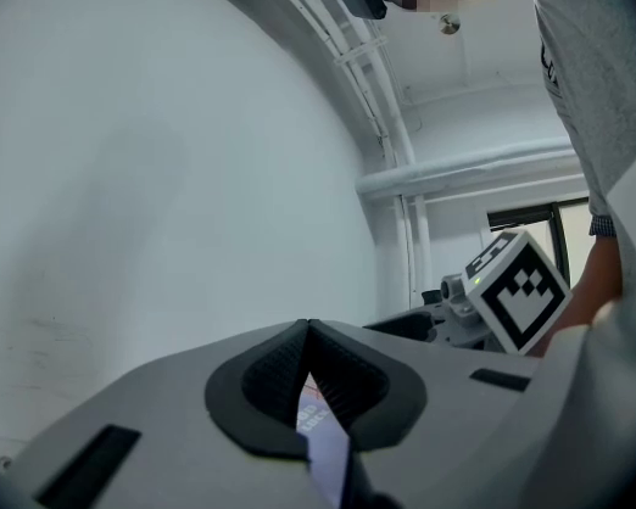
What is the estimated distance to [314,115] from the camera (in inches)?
39.41

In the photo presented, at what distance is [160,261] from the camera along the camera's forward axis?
1.103ft

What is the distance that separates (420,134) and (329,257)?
166.3 centimetres

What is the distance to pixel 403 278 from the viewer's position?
1536mm

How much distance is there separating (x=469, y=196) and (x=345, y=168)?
1.257 metres

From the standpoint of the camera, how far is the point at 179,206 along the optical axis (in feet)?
1.229

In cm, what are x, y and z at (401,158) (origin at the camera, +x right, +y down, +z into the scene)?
(85.7, -93.5, 161.2)

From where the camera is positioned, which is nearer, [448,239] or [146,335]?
[146,335]

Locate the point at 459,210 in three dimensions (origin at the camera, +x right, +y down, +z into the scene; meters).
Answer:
(1.362, -0.382, 1.494)

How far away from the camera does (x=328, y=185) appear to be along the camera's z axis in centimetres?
108.5

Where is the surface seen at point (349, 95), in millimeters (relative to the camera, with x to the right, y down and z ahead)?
(373, -1699, 1540)

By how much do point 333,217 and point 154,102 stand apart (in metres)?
1.000

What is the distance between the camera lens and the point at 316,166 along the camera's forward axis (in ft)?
3.189

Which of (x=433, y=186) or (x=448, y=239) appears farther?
(x=448, y=239)

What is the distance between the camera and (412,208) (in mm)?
1644

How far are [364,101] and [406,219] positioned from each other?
3.664 ft

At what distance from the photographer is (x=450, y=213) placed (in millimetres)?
1542

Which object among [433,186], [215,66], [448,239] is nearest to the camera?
[215,66]

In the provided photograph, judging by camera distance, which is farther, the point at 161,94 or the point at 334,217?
the point at 334,217

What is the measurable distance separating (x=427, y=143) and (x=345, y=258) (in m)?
1.475

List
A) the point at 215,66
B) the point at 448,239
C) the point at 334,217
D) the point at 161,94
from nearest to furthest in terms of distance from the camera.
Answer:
1. the point at 161,94
2. the point at 215,66
3. the point at 334,217
4. the point at 448,239

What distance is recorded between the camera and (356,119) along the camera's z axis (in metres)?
1.819

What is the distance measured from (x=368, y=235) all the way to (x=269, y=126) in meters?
1.293
